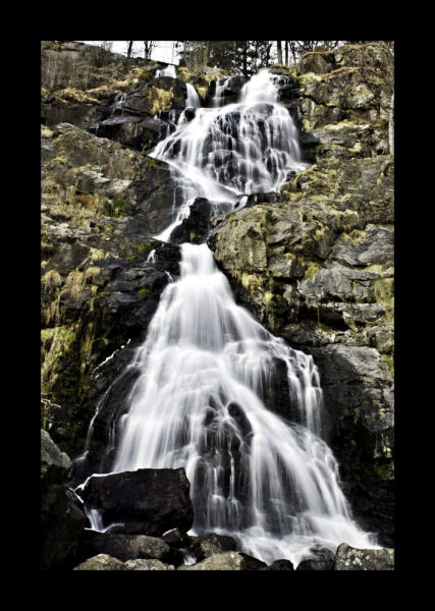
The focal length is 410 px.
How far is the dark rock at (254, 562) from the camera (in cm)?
506.1
